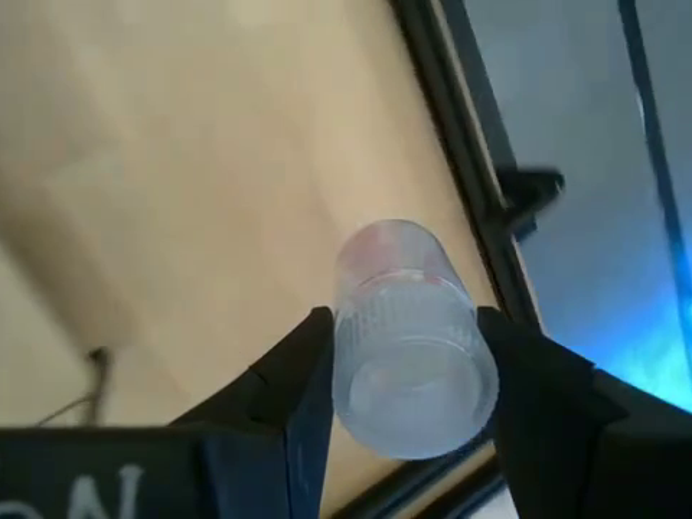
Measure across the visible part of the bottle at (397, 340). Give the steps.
Physical size ~ 2.8 cm
Opposite edges: (335, 340), (483, 340)
Size in the image = 483 - 335 = 148 px
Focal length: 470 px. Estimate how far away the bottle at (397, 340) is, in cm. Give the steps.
Distance = focal length * physical size / size in the image = 470 * 2.8 / 148 = 8.9 cm
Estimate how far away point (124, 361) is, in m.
0.29
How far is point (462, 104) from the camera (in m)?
0.33
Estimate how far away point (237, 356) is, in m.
0.32
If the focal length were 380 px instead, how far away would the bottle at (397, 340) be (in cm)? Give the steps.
Distance = focal length * physical size / size in the image = 380 * 2.8 / 148 = 7.2 cm
